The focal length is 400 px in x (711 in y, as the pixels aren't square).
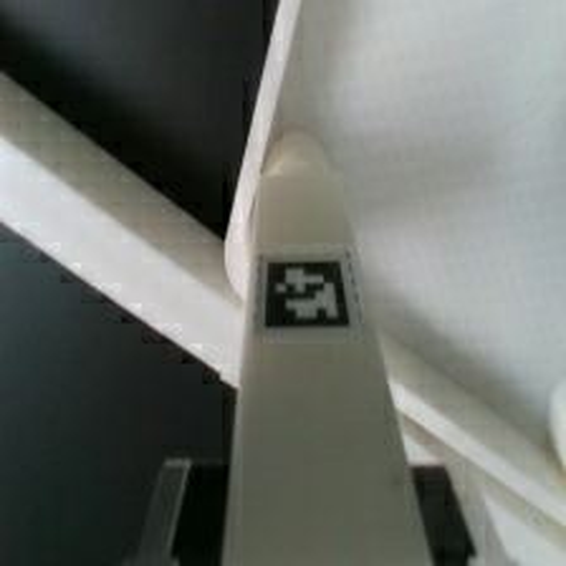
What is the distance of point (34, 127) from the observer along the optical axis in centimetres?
16.0

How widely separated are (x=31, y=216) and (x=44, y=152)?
0.015 m

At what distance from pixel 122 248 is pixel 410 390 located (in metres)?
0.129

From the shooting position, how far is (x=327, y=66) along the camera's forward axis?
166 millimetres

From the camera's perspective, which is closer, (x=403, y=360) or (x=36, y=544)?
(x=403, y=360)

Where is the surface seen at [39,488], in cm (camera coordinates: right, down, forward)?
(-14.0, 6.7, 22.6)

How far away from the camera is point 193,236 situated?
0.576 feet

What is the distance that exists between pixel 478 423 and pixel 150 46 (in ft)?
0.587

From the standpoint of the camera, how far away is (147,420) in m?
0.214

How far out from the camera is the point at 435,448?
0.601 feet

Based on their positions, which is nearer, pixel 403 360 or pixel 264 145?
pixel 264 145

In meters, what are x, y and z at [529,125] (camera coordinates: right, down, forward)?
(0.103, -0.037, 0.171)

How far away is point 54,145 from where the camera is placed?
161 mm

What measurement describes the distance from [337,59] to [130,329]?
0.407ft

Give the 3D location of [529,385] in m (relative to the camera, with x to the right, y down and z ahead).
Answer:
(0.123, 0.030, 0.203)

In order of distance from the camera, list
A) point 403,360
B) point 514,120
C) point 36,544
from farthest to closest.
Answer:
1. point 36,544
2. point 403,360
3. point 514,120

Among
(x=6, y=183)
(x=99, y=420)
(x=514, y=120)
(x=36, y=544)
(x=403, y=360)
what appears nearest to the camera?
(x=6, y=183)

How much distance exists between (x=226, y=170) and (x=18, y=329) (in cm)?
11.7

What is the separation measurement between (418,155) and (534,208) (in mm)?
56

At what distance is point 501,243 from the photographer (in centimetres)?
18.4

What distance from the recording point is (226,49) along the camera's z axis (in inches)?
6.54

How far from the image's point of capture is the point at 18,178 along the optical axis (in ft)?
0.488

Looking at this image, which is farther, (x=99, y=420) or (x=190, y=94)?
(x=99, y=420)
